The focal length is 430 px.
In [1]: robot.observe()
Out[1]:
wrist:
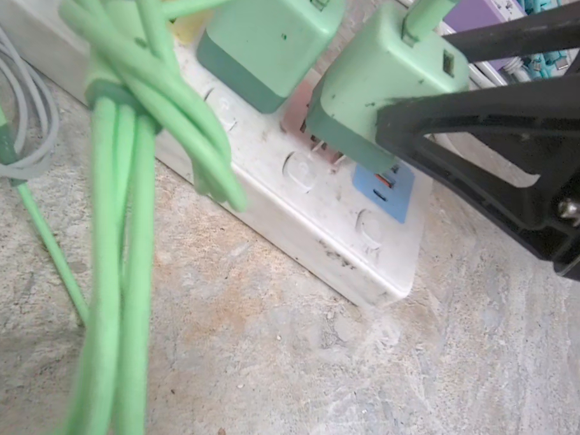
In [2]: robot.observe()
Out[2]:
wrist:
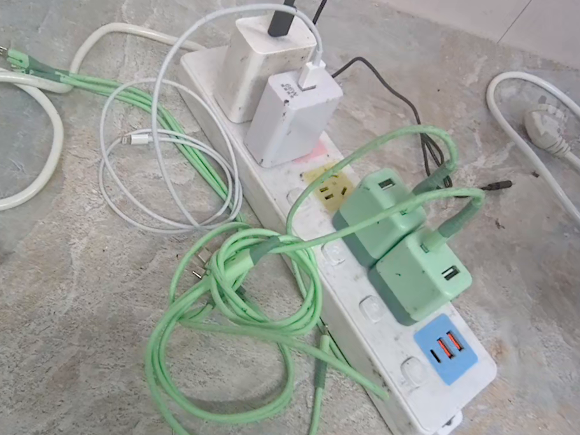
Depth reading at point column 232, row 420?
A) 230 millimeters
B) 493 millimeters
A)
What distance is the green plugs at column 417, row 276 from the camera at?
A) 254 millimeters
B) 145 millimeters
A)
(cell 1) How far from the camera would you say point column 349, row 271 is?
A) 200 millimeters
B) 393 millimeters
A)
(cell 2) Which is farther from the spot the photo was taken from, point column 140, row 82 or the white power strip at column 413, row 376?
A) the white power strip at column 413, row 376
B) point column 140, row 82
B)
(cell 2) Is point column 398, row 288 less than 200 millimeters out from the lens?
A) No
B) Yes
A)
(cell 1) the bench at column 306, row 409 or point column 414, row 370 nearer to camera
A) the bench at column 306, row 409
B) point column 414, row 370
A)
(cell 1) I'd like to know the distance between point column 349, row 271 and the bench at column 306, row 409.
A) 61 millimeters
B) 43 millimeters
A)
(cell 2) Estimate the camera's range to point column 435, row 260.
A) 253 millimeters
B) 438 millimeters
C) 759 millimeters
A)
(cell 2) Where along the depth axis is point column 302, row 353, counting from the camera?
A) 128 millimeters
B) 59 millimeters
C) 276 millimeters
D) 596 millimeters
C)
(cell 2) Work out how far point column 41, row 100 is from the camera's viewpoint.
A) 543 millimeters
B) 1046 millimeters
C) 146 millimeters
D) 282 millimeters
D)
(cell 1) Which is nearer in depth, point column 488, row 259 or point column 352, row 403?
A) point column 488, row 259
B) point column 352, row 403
B)
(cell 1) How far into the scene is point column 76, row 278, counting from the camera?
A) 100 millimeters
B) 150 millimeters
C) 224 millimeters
B)
